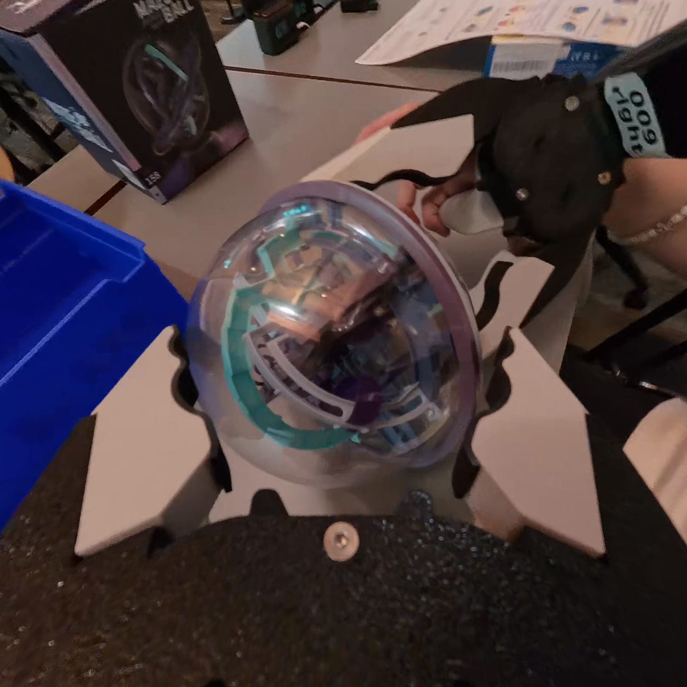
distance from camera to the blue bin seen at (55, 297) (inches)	12.9
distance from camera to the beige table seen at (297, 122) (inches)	17.1
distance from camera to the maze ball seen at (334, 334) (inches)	4.4
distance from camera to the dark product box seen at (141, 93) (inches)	12.3
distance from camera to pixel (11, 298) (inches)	11.8
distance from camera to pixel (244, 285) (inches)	4.7
